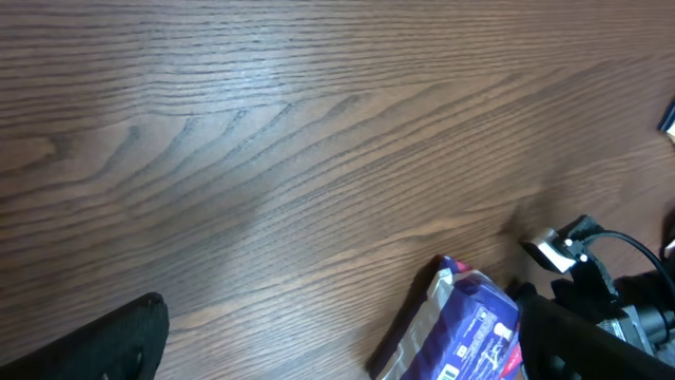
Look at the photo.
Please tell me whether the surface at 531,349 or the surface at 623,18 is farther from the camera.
the surface at 623,18
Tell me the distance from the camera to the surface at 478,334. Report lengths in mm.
approximately 276 mm
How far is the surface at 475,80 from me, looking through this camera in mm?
approximately 306 mm
